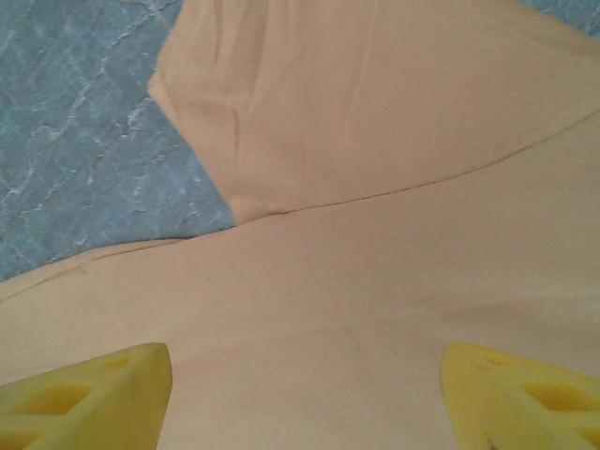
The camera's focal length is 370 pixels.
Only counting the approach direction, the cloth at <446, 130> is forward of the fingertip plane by 3.7 inches.
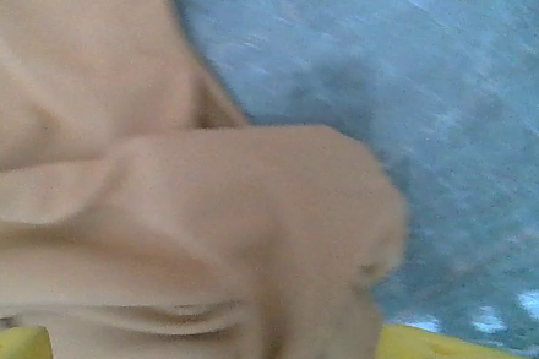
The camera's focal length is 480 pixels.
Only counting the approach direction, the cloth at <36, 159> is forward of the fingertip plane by 4.6 inches.
